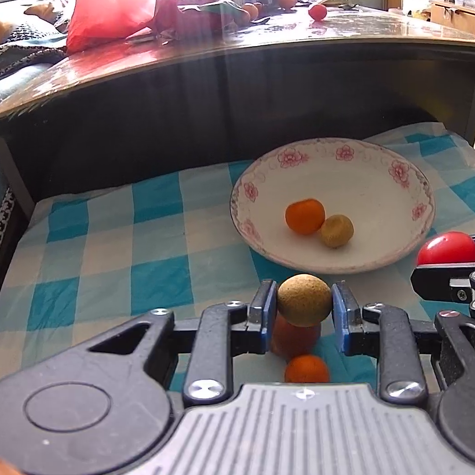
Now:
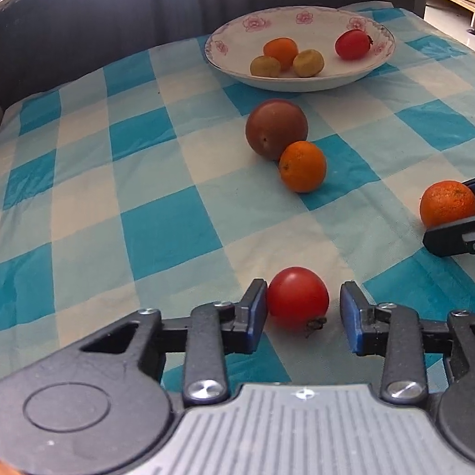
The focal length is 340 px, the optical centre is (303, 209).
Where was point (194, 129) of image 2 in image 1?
[211, 296]
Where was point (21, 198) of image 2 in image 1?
[44, 324]
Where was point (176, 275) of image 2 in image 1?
hidden
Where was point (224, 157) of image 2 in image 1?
hidden
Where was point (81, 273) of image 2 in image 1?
hidden
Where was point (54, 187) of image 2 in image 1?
[74, 326]
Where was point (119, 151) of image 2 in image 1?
[138, 304]
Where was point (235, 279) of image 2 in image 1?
hidden
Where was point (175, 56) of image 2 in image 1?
[205, 186]
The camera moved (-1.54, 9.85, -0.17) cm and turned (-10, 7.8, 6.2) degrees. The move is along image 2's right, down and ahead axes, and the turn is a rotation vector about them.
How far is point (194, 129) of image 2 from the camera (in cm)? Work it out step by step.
Match in image 1: (211, 296)
Lens distortion: too large to triangulate
Depth by eye ≈ 25.8 cm
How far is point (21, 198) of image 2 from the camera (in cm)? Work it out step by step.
Match in image 1: (44, 324)
Lens distortion: too large to triangulate
Depth by eye ≈ 20.6 cm
